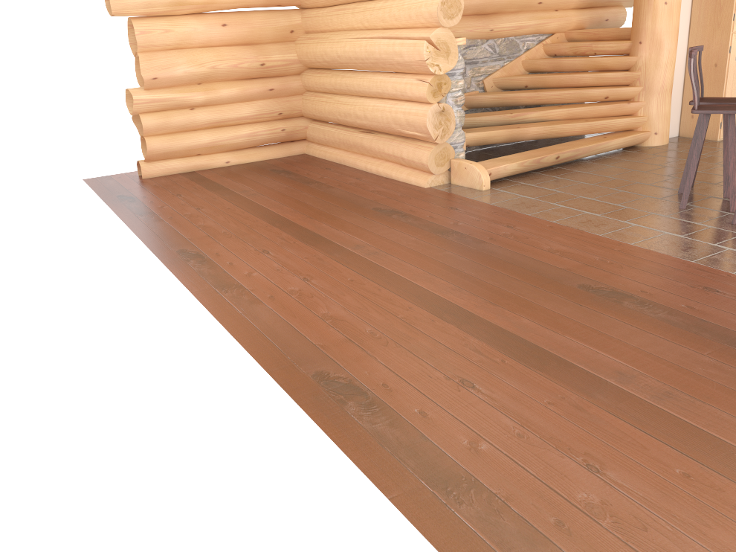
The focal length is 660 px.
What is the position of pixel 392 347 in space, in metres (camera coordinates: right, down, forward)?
(0.13, 0.40, 3.68)

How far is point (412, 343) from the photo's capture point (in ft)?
12.2

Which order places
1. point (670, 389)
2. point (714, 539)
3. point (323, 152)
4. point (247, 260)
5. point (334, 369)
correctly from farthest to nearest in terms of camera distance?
point (323, 152), point (247, 260), point (334, 369), point (670, 389), point (714, 539)

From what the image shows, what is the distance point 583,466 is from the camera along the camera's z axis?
261 centimetres

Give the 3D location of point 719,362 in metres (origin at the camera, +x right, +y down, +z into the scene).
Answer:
(1.76, 0.43, 3.29)

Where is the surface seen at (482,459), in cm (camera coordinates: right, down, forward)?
(47, 75, 270)

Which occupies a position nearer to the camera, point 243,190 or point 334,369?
point 334,369

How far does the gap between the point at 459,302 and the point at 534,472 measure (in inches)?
67.8

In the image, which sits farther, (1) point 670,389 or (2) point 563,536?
(1) point 670,389

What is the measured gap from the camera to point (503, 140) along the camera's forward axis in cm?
771

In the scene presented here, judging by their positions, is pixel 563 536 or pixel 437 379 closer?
pixel 563 536

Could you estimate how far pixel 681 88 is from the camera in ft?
28.8

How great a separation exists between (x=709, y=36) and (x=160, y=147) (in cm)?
716

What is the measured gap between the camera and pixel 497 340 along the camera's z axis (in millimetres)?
3678

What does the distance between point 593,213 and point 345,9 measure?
4.19 m

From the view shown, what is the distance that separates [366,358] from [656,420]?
57.6 inches

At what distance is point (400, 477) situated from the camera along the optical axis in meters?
2.63

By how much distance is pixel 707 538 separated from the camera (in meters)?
2.22

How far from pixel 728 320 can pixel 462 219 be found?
264cm

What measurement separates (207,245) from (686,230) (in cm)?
396

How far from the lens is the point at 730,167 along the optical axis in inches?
218

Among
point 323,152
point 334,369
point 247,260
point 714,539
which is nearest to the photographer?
point 714,539

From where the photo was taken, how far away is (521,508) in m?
2.41
